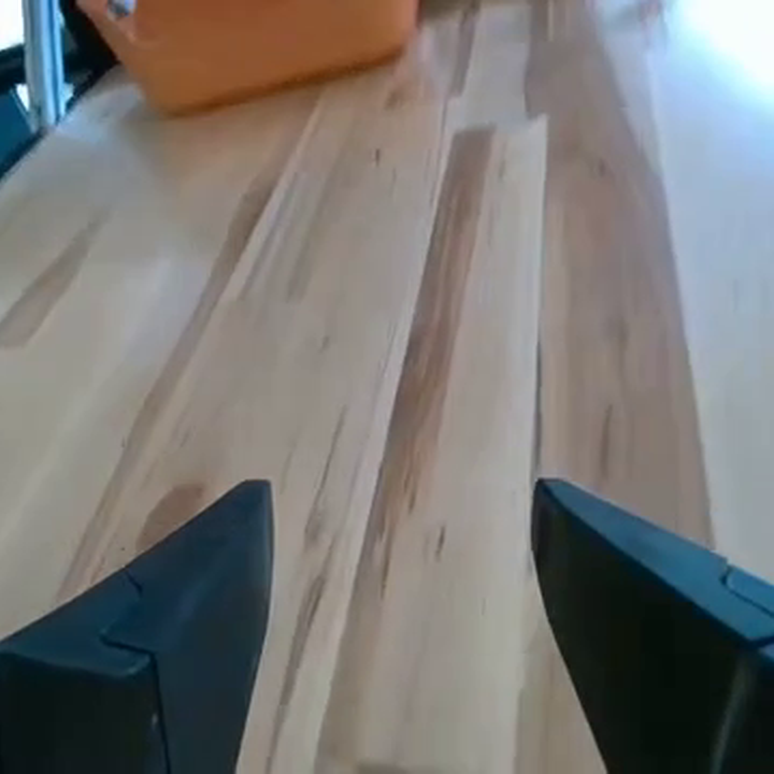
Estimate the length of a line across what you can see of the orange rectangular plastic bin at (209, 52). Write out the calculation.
Real size ≈ 16.3 cm
Edge pixels: (119, 55), (390, 55)
Size in pixels = 390 − 119 = 271 px
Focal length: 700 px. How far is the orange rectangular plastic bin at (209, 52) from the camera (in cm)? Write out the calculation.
Distance = focal length × real size ÷ size in pixels = 700 × 16.3 ÷ 271 = 42.1 cm
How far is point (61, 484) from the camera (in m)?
0.24
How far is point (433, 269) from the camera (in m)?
0.27
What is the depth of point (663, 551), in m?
0.08
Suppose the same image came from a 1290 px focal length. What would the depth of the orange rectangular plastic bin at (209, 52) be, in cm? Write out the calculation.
Distance = focal length × real size ÷ size in pixels = 1290 × 16.3 ÷ 271 = 77.6 cm
